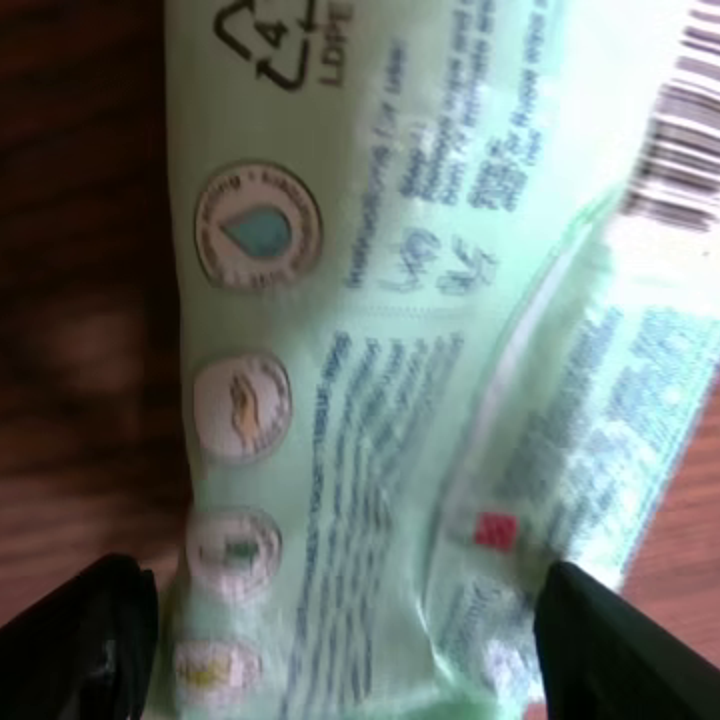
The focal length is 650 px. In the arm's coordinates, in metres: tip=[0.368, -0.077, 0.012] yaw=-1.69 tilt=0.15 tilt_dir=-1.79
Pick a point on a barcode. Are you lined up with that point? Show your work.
Barcode: at (711, 103)
Spot straight below the gripper: (331, 590)
Error right in the image ≈ 0.039 m
Error up in the image ≈ 0.067 m
Image right, in the arm's axes = (cos(yaw), sin(yaw)) = (cos(-1.69), sin(-1.69)) = (-0.119, -0.993)
Image up, in the arm's axes = (-sin(yaw), cos(yaw)) = (0.993, -0.119)
Move = error right × image right + error up × image up = 0.039 × (-0.119, -0.993) + 0.067 × (0.993, -0.119) = (0.062, -0.047) m
Target = tip + move = (0.368, -0.077) + (0.062, -0.047) = (0.430, -0.124) m
Distance to move = √(0.062² + (-0.047)²) = 0.078 m
Lined up (within 0.02 m)? 0.078 ≥ 0.02, so no
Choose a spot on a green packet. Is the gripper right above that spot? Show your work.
Green packet: at (489, 179)
Spot straight below the gripper: (331, 590)
Error right in the image ≈ 0.015 m
Error up in the image ≈ 0.061 m
Image right, in the arm's axes = (cos(yaw), sin(yaw)) = (cos(-1.69), sin(-1.69)) = (-0.119, -0.993)
Image up, in the arm's axes = (-sin(yaw), cos(yaw)) = (0.993, -0.119)
Move = error right × image right + error up × image up = 0.015 × (-0.119, -0.993) + 0.061 × (0.993, -0.119) = (0.059, -0.022) m
Target = tip + move = (0.368, -0.077) + (0.059, -0.022) = (0.427, -0.099) m
Distance to move = √(0.059² + (-0.022)²) = 0.063 m
Lined up (within 0.02 m)? 0.063 ≥ 0.02, so no
